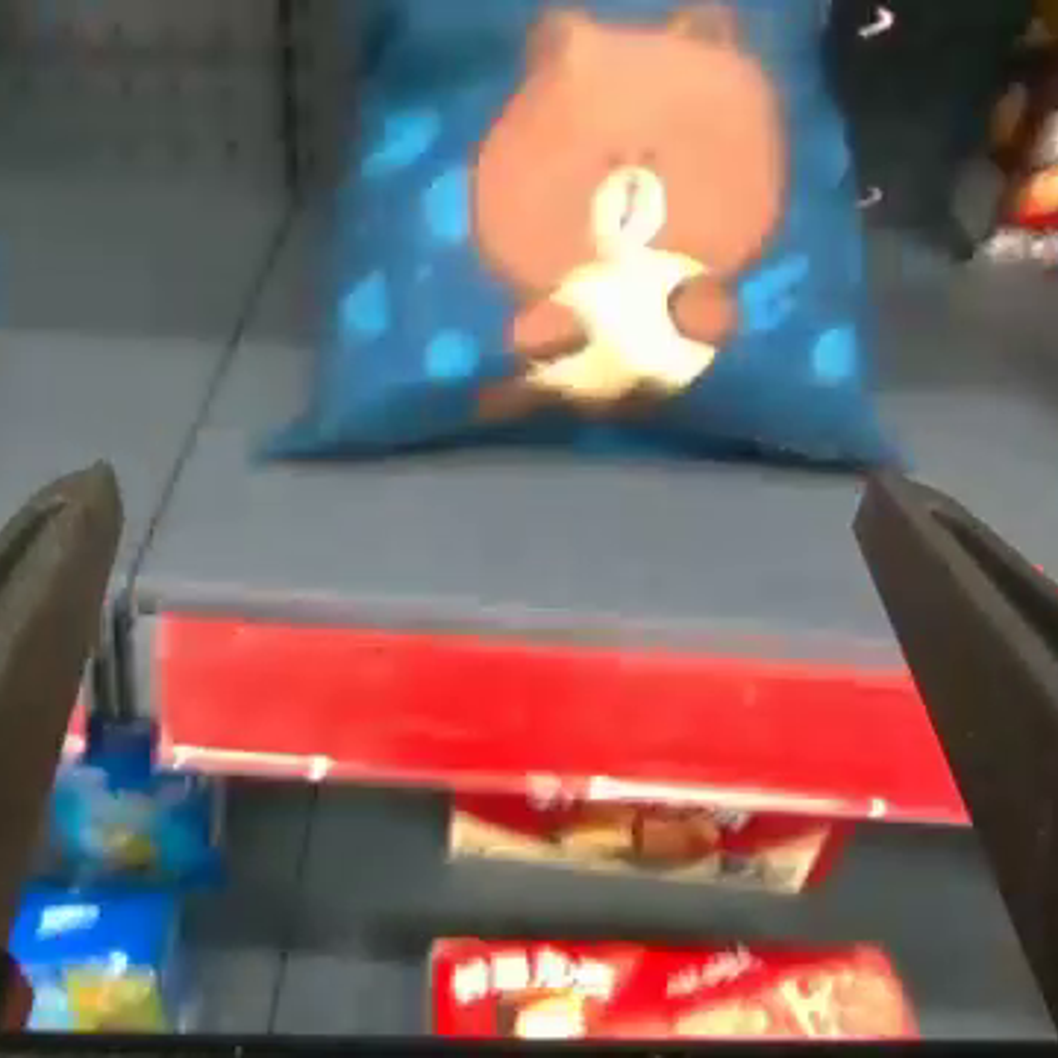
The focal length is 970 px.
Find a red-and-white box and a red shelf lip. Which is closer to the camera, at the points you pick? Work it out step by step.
Red-and-white box: at (521, 988), depth ≈ 46.6 cm
Red shelf lip: at (318, 703), depth ≈ 25.6 cm
Comparison: 25.6 < 46.6
Answer: red shelf lip
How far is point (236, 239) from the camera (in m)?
0.401
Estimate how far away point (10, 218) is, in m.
0.414
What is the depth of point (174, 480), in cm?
28.3
